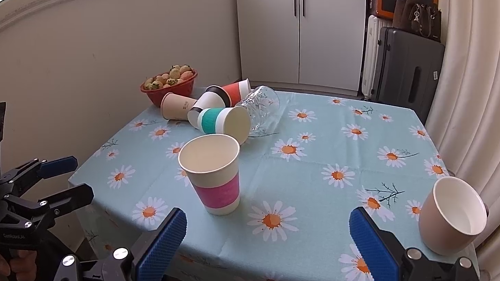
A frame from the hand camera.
Query: which way does the tan paper cup seen at column 174, row 107 move in the image to get to the pink-banded paper cup seen at column 208, row 158, up or down?
Result: down
Query: If the robot picked up the pink-banded paper cup seen at column 208, row 158 and carried it to the tan paper cup seen at column 174, row 107, would that object end up farther from the camera or closer to it than where it started?
Result: farther
Query: Move the tan paper cup seen at column 174, row 107, not the camera: which way, horizontally, gets it centred in the image?
Result: right
